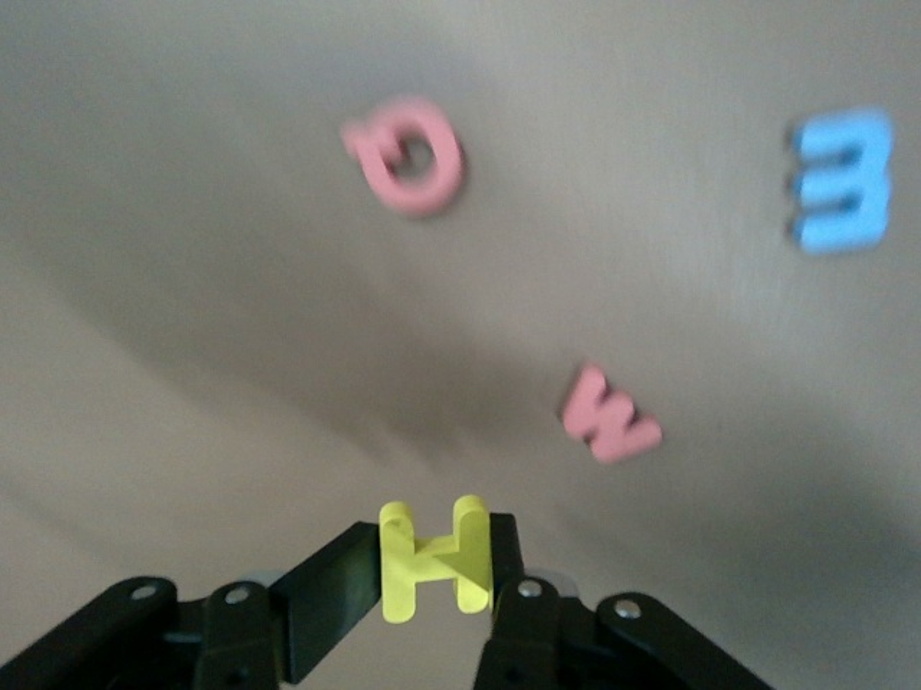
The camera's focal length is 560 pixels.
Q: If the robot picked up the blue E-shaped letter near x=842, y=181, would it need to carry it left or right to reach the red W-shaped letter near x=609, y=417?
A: left
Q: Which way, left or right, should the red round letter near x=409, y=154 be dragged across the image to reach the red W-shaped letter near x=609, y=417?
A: right
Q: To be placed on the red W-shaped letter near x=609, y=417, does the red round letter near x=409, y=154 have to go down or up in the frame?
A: down
